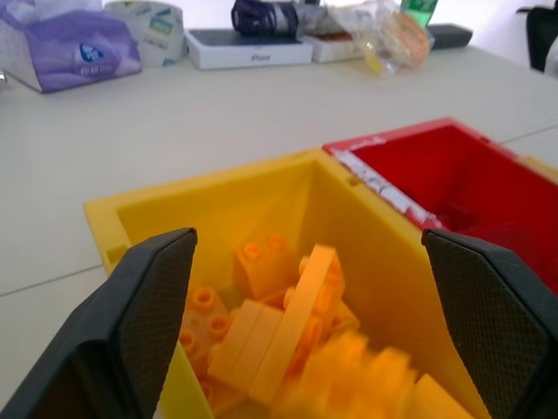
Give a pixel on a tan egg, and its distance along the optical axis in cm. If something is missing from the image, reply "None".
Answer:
None
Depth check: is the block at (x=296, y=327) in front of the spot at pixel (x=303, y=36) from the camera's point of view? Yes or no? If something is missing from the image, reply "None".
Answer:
yes
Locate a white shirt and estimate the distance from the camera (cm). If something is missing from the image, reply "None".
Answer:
None
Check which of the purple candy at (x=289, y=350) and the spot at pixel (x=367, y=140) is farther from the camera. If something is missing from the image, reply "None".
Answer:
None
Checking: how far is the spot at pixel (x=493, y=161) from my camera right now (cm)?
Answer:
The depth is 22.8 cm.
